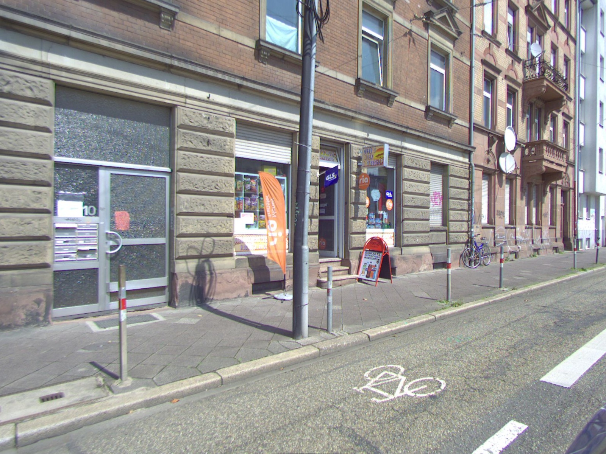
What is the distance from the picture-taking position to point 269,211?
23.2 feet

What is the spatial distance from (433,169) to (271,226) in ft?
23.0

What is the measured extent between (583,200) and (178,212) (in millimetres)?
24885

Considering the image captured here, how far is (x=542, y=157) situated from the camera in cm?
1561

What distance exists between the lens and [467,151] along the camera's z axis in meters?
13.0

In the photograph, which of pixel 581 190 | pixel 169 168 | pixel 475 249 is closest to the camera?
pixel 169 168

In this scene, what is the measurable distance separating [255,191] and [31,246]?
3.91 meters

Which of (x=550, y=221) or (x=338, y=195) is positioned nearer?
(x=338, y=195)

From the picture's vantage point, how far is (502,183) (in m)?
14.8

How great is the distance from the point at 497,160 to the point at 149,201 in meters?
13.2

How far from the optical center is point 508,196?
15.7m

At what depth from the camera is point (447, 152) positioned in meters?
12.1

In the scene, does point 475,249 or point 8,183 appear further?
point 475,249

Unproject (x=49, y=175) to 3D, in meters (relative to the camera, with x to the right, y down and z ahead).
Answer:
(-3.49, -0.68, 5.25)

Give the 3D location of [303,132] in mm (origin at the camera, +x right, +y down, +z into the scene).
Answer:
(16, -1185, 4902)

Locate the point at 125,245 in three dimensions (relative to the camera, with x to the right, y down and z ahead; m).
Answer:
(-2.85, 0.29, 6.10)

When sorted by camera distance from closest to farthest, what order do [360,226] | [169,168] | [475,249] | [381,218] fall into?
1. [169,168]
2. [360,226]
3. [381,218]
4. [475,249]

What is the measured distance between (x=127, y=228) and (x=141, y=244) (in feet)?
1.06

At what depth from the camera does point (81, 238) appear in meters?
5.95

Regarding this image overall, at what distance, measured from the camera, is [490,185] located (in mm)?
13943

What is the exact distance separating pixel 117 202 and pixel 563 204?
21556 mm

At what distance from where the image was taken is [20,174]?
5055 millimetres
